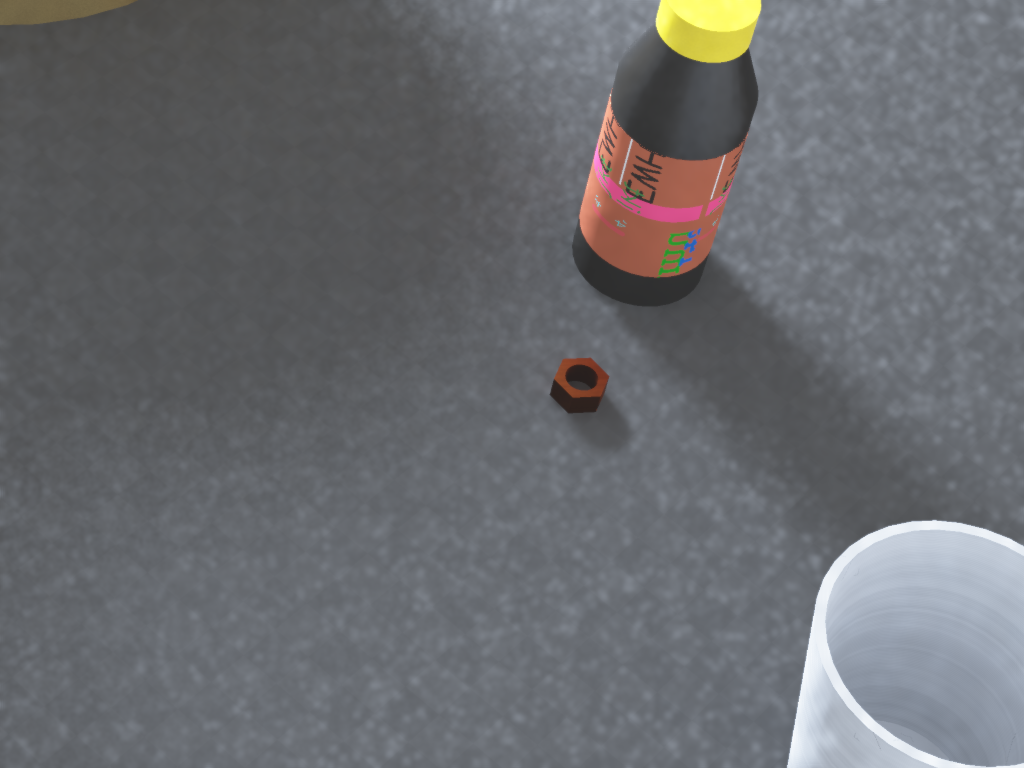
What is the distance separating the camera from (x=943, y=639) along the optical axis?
0.744 metres

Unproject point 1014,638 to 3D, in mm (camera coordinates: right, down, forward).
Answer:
(142, 72, 730)

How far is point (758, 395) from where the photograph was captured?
0.849 metres

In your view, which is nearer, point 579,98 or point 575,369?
point 575,369

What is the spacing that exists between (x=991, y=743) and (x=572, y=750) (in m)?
0.121

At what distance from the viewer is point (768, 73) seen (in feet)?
3.111

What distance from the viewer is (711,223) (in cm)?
84.5

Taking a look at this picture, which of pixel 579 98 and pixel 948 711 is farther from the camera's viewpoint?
pixel 579 98

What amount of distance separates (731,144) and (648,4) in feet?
0.533

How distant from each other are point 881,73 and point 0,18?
32.1 centimetres

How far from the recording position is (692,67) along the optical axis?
0.793m

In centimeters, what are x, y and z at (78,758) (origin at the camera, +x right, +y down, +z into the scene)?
(-12.1, 10.5, 72.4)

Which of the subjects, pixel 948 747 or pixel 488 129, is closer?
pixel 948 747

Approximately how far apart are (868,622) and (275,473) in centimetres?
18.9

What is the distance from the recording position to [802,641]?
2.588 ft

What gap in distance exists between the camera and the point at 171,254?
847 millimetres

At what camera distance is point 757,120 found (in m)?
0.931
